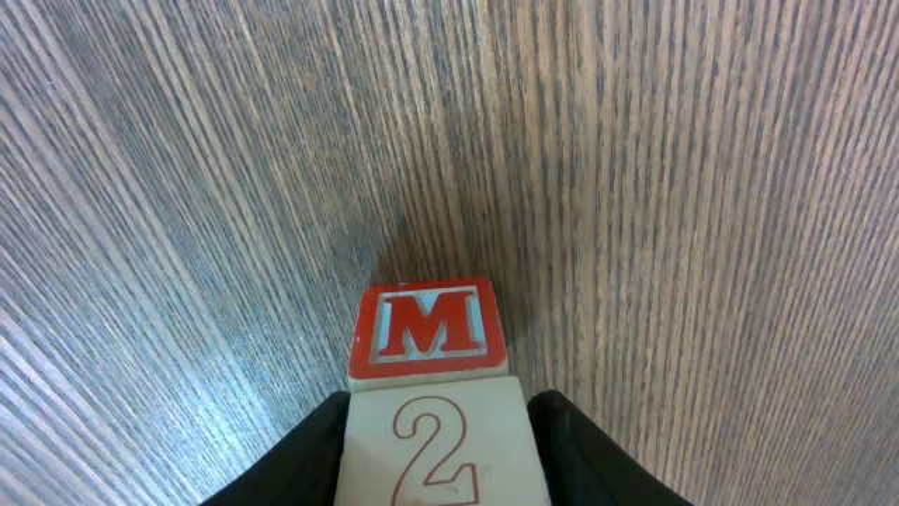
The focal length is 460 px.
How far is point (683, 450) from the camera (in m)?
0.149
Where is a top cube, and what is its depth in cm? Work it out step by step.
Pixel: (429, 331)
Opposite edges: (354, 340), (498, 324)
Size in the image = √((498 − 354)² + (340 − 324)²) = 145 px
True size ≈ 2.9 cm
Distance = focal length × true size / size in the image = 460 × 2.9 / 145 = 9.2 cm
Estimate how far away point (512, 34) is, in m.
0.083
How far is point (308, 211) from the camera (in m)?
0.098
